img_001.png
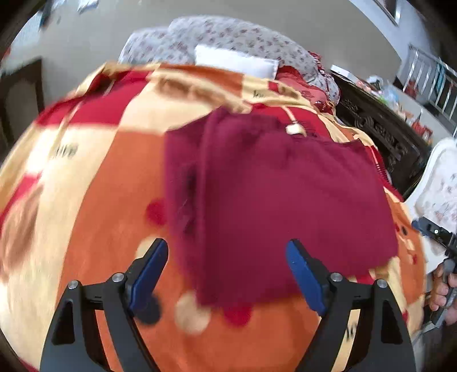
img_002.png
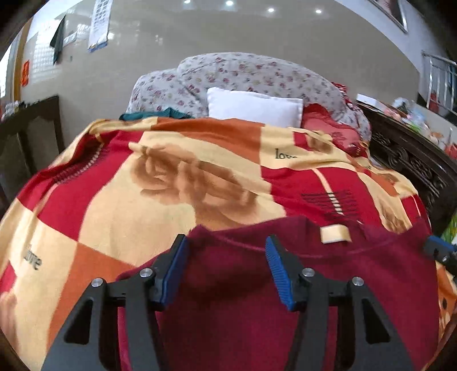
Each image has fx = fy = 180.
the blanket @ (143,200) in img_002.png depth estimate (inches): 7.5
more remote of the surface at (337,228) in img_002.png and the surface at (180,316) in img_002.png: surface at (337,228) in img_002.png
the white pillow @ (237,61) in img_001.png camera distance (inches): 25.5
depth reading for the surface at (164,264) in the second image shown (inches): 3.1
